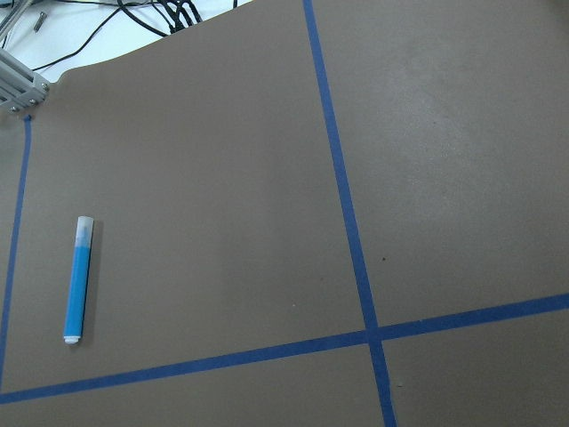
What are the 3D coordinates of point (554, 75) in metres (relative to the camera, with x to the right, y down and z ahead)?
(0.226, -0.115, 0.342)

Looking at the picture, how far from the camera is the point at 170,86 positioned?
49.1 centimetres

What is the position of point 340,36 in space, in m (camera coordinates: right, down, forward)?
(0.058, -0.185, 0.431)

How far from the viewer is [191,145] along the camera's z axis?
1.473 feet

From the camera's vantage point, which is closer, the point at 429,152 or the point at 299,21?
the point at 429,152

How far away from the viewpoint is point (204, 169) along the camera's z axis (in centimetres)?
43.2

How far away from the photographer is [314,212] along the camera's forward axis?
1.224ft

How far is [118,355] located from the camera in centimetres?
39.1

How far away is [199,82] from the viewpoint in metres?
0.477

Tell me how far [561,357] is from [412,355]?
0.097 metres

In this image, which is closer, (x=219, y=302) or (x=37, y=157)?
(x=219, y=302)

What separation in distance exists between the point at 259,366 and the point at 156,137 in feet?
0.920

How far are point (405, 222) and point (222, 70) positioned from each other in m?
0.274

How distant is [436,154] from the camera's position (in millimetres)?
352

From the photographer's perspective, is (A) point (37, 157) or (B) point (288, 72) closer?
(B) point (288, 72)

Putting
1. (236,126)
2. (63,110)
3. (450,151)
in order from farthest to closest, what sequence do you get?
(63,110) → (236,126) → (450,151)

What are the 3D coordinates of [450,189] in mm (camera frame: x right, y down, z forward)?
(137, -18, 338)

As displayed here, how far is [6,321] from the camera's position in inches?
17.81

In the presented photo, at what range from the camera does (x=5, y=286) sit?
47.1cm

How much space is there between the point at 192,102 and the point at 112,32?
398mm

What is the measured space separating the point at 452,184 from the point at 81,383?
38.8cm

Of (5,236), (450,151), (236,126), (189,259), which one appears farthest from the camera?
(5,236)

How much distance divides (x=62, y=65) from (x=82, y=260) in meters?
0.506
